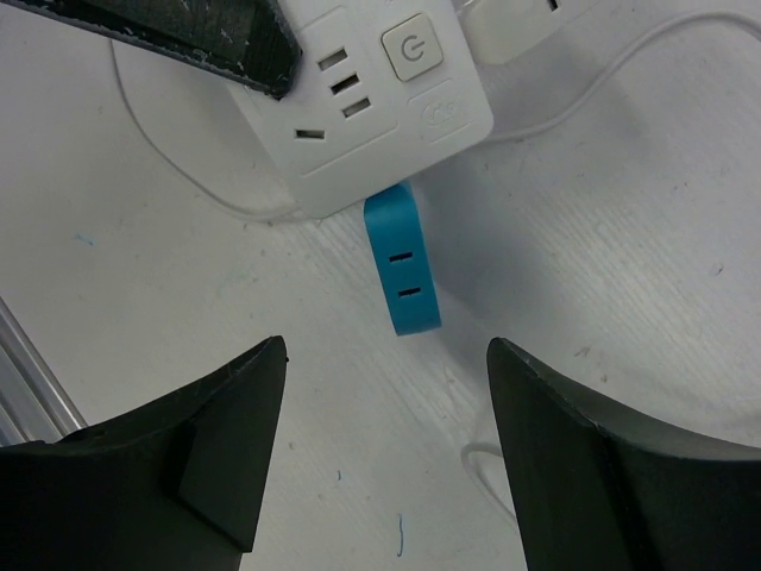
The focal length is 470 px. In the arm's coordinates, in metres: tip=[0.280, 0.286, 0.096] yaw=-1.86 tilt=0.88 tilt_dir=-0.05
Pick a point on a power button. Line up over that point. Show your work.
Power button: pixel (410, 50)
Spot straight below the gripper: (434, 324)
Gap right in the picture ≈ 0.017 m (as if seen from straight overhead; perspective puts the point's pixel left of the landing spot)
Gap up in the picture ≈ 0.076 m
Picture right, in the arm's axes = (cos(yaw), sin(yaw)) = (cos(-1.86), sin(-1.86)) = (-0.285, -0.958)
Picture up, in the arm's axes = (-sin(yaw), cos(yaw)) = (0.958, -0.285)
Move = gap right × picture right + gap up × picture up = 0.017 × (-0.285, -0.958) + 0.076 × (0.958, -0.285) = (0.068, -0.038) m
Goal = tip + move = (0.280, 0.286) + (0.068, -0.038) = (0.348, 0.248) m
Distance to move = √(0.068² + (-0.038)²) = 0.078 m
Already lined up (within 0.02 m)? 0.078 ≥ 0.02, so no
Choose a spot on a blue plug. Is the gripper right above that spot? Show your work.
Blue plug: pixel (403, 268)
Spot straight below the gripper: (434, 324)
Gap right in the picture ≈ 0.009 m (as if seen from straight overhead; perspective puts the point's pixel left of the landing spot)
Gap up in the picture ≈ 0.025 m
Picture right, in the arm's axes = (cos(yaw), sin(yaw)) = (cos(-1.86), sin(-1.86)) = (-0.285, -0.958)
Picture up, in the arm's axes = (-sin(yaw), cos(yaw)) = (0.958, -0.285)
Move = gap right × picture right + gap up × picture up = 0.009 × (-0.285, -0.958) + 0.025 × (0.958, -0.285) = (0.021, -0.016) m
Goal = tip + move = (0.280, 0.286) + (0.021, -0.016) = (0.301, 0.270) m
Distance to move = √(0.021² + (-0.016)²) = 0.026 m
Lined up (within 0.02 m)? 0.026 ≥ 0.02, so no
